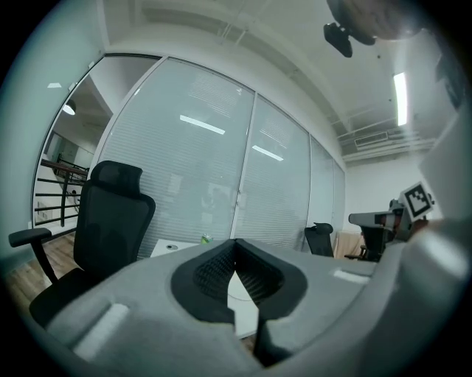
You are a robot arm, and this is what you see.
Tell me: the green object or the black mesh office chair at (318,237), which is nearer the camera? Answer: green object
